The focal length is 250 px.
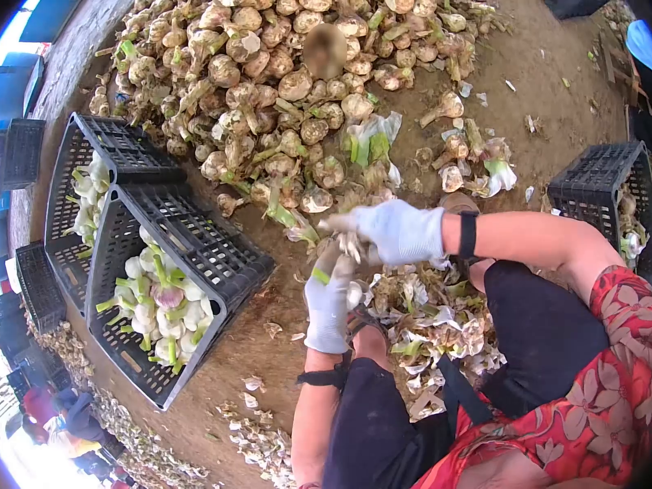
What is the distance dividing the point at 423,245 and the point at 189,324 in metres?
0.505

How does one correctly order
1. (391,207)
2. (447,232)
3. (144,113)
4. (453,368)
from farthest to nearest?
1. (144,113)
2. (453,368)
3. (391,207)
4. (447,232)

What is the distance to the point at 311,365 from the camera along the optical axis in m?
0.315

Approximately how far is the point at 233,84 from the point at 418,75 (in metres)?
0.366

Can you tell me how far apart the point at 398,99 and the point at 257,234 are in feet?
1.347

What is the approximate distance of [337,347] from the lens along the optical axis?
32.4cm

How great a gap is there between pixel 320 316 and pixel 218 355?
0.462m

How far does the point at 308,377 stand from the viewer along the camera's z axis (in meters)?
0.307

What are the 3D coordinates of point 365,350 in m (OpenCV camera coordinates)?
(0.070, 0.190, 0.417)

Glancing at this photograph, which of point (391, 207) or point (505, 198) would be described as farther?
point (505, 198)

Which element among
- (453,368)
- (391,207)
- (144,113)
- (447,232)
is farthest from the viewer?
(144,113)

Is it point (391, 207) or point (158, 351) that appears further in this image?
point (158, 351)

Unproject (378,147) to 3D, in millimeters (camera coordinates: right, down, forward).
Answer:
(99, -182, 440)

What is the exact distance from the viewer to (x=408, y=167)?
1.488 feet

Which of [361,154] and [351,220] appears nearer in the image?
[351,220]

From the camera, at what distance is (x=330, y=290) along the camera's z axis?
32.5 centimetres

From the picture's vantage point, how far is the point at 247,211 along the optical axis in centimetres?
52.0

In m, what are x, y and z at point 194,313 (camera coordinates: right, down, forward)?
(-0.286, 0.151, 0.478)

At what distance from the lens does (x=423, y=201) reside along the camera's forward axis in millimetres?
470

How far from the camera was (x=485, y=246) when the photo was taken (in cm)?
26.3

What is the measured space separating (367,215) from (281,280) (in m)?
0.291

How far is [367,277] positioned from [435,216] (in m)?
0.252

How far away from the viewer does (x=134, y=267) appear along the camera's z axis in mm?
428
